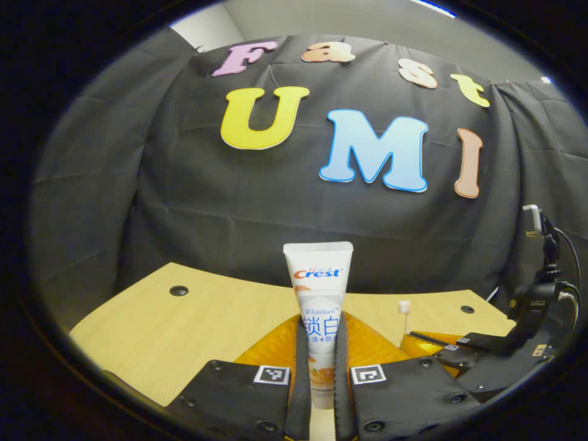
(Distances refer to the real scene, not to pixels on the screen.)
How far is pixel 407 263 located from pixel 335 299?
75.0 centimetres

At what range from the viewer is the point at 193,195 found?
30.21 inches

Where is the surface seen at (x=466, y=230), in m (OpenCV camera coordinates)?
(0.755, 0.048, 0.618)

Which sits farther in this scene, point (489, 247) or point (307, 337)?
point (489, 247)

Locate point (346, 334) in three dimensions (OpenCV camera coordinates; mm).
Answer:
(27, 74, 91)

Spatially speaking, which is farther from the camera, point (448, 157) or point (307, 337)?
point (448, 157)

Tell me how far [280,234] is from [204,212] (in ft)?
1.139

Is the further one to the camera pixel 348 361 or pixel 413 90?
pixel 413 90

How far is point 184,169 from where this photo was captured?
0.758 meters

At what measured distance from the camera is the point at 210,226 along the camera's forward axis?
0.777 m

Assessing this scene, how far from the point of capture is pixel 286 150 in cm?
71.2

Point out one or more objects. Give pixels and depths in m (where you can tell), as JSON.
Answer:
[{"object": "wooden desktop", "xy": [174, 331], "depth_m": 0.318}, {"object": "white toothpaste tube", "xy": [319, 275], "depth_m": 0.094}, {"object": "cable", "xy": [579, 260]}]

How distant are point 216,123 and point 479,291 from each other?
1633 millimetres

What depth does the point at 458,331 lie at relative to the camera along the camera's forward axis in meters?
0.296

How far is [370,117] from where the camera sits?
2.110 feet

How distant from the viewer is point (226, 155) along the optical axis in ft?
2.423

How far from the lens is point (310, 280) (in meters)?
0.094

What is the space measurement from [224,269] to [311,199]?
1.637 feet
